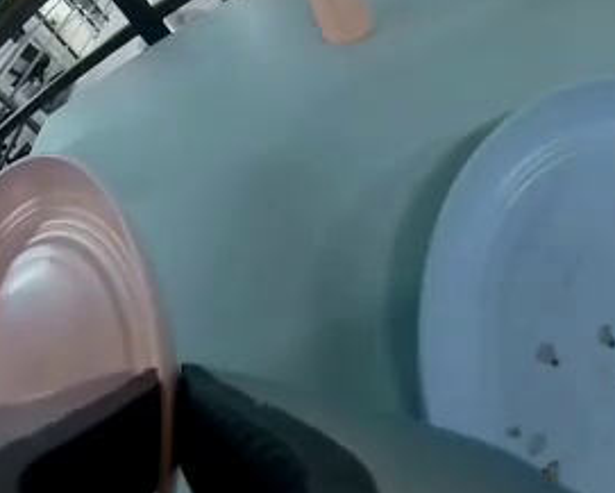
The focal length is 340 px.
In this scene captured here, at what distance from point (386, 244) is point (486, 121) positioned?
0.386 ft

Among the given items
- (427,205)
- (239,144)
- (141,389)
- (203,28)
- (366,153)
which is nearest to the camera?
(141,389)

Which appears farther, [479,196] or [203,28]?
[203,28]

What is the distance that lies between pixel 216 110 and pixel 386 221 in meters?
0.229

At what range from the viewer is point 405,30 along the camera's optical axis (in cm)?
31.2

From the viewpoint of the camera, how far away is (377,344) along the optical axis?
0.652 ft

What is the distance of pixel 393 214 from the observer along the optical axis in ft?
0.762

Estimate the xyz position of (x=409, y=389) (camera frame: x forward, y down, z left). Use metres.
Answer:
(0.183, 0.073, -0.055)

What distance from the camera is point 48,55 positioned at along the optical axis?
2.323m

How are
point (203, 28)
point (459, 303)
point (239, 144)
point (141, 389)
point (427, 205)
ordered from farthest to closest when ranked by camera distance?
point (203, 28)
point (239, 144)
point (427, 205)
point (459, 303)
point (141, 389)

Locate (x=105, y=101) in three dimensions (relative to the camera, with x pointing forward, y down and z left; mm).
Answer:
(475, -249, 331)

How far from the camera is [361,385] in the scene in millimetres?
191

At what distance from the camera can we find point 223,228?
268mm

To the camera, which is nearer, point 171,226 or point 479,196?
point 479,196

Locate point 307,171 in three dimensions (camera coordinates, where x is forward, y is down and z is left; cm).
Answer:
(27.0, -5.8, -0.1)

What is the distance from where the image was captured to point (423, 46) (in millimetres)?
294

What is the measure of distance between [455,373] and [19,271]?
0.766ft

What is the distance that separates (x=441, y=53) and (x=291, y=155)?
0.163m

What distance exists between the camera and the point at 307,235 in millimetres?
244

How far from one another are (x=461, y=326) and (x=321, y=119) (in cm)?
19.7

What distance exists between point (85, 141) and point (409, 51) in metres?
0.458

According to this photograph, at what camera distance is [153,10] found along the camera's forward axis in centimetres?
53.4
